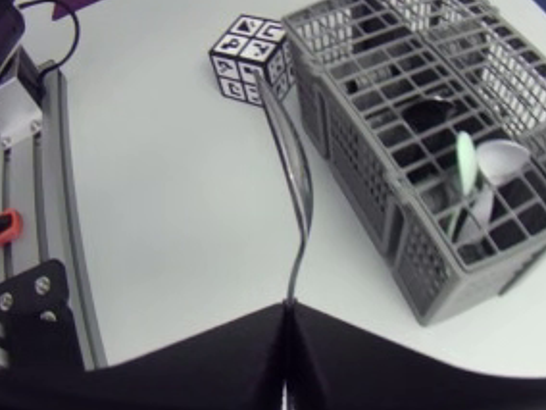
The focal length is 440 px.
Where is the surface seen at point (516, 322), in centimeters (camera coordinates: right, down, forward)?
(17.7, 8.7, 27.7)

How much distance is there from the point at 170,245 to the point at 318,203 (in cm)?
12.6

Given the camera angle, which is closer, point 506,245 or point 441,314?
point 506,245

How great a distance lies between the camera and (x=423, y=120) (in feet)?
0.753

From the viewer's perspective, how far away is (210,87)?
0.438 metres

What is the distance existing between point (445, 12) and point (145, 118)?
0.994ft

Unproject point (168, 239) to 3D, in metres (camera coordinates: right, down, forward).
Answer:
(-0.087, 0.029, 0.357)

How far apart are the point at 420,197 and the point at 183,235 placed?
0.212 meters

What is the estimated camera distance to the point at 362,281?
0.314m

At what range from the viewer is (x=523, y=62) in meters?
0.239

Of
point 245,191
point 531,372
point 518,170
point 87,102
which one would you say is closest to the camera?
point 518,170

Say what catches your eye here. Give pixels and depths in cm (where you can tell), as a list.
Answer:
- pale green handle (464, 168): 18.7 cm
- basket (370, 162)

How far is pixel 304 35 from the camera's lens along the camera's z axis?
29.7cm

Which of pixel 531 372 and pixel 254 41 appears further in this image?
pixel 254 41

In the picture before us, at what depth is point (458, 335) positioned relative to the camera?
281mm

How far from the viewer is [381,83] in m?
0.246

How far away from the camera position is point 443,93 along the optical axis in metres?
0.245

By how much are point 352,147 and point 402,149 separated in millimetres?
57
